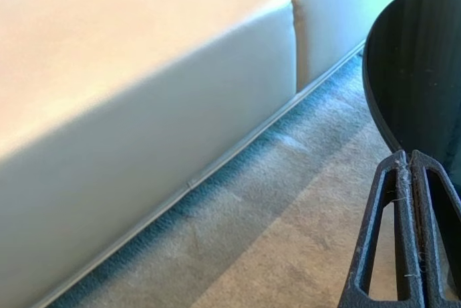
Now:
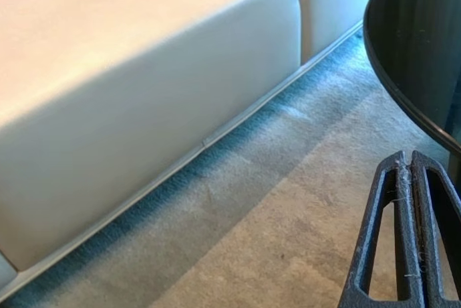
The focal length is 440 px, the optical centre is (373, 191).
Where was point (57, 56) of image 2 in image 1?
[11, 106]
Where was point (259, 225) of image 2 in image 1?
[249, 273]
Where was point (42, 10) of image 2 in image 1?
[1, 48]
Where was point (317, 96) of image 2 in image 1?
[314, 123]
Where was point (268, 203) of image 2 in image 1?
[260, 247]
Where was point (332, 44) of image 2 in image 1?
[331, 68]
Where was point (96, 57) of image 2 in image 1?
[57, 106]
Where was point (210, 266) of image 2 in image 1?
out of view
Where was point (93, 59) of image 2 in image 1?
[53, 108]
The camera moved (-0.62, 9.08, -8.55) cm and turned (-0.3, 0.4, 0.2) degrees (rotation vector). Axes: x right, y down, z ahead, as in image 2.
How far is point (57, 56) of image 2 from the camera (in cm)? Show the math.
In image 1: (11, 106)
Lens distortion: too large to triangulate
Depth by eye ~ 66.4 cm
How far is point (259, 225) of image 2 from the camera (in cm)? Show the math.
In image 1: (249, 273)
Lens distortion: small
With the camera's turn undone = (249, 273) rotated by (0.3, -0.4, -0.2) degrees = (246, 271)
Disparity in y = 271 - 225 = 46 px
Pixels from centre = 271 - 191 = 80 px
Depth = (focal length * move down - pixels from centre * move ahead) / disparity = (440 * 9.08 - 80 * (-8.55)) / 46 = (3995.2 - (-684)) / 46 = 4679.2 / 46 = 101.7 cm
